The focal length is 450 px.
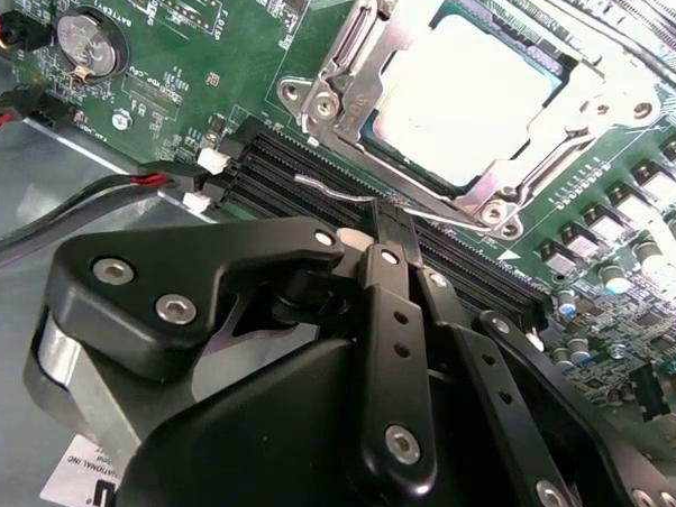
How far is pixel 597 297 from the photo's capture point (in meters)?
0.179

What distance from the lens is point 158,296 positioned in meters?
0.074

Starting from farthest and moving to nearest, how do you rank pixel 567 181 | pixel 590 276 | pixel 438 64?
pixel 590 276
pixel 567 181
pixel 438 64

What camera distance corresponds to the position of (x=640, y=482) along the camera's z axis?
3.18 inches

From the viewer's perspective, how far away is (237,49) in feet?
0.475

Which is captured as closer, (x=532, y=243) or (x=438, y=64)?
(x=438, y=64)

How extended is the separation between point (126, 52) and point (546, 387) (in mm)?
165

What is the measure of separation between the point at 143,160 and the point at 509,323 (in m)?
0.152

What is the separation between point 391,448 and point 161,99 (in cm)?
14.9

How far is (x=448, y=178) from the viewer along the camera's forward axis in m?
0.150

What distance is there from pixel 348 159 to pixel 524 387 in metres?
0.095

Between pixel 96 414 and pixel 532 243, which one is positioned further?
pixel 532 243

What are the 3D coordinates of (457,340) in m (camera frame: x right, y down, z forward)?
(0.026, 0.019, 0.097)

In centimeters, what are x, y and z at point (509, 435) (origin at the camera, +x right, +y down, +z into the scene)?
(2.9, 3.1, 7.3)

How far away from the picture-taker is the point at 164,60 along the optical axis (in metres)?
0.152

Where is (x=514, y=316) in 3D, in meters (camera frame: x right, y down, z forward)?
(0.075, 0.027, 0.186)

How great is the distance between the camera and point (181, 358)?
0.071 metres

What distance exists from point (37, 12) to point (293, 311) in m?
0.138

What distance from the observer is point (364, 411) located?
67mm

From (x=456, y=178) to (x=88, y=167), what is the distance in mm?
140

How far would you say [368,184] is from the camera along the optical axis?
167 millimetres

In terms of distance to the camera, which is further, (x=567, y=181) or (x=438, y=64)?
(x=567, y=181)

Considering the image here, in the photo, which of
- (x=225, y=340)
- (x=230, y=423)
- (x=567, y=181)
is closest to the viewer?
(x=230, y=423)
